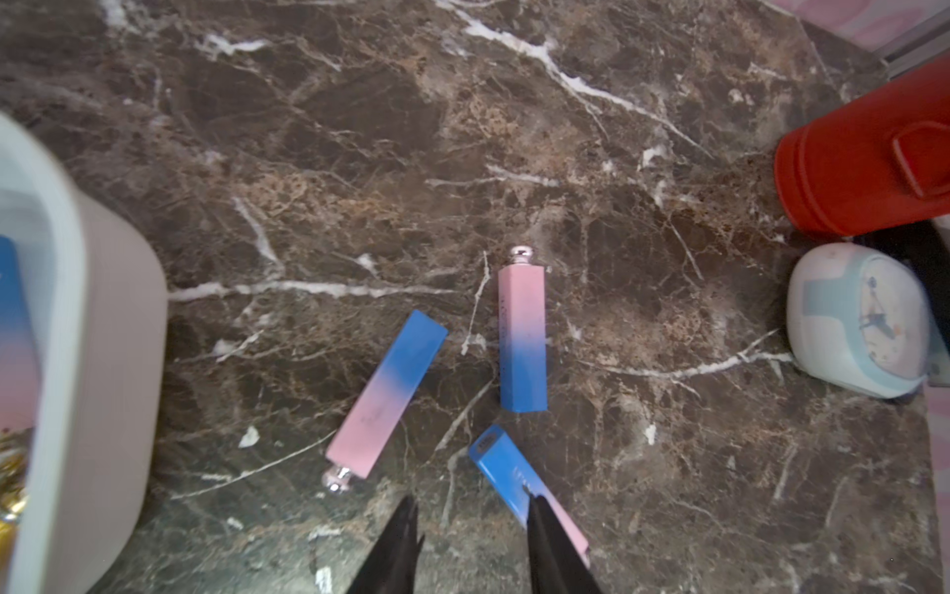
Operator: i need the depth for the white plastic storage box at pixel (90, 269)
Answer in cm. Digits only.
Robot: 8.6
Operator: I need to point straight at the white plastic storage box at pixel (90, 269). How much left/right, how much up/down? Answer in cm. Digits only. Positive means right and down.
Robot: -9.9, -5.6
